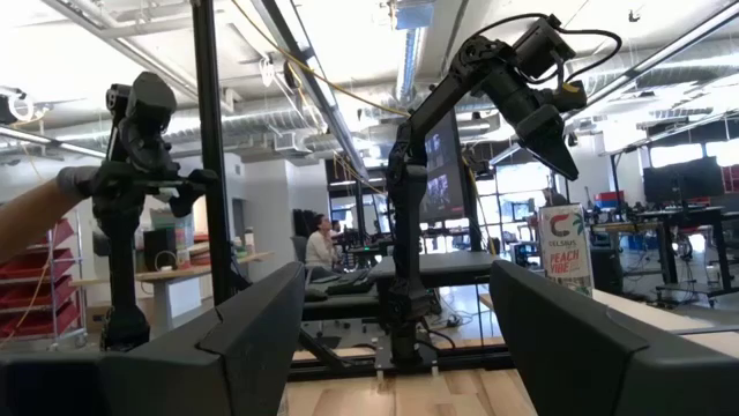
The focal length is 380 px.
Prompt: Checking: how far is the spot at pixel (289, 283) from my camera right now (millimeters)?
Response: Approximately 90 millimeters.

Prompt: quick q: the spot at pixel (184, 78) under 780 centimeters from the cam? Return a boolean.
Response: True

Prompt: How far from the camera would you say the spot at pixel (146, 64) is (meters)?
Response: Around 3.400 meters.

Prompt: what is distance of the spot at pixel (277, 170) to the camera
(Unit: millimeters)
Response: I'd estimate 5711 millimeters.

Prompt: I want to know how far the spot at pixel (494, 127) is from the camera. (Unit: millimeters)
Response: Roughly 5323 millimeters from the viewpoint.

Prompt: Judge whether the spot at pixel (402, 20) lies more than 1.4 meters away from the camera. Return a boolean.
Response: True

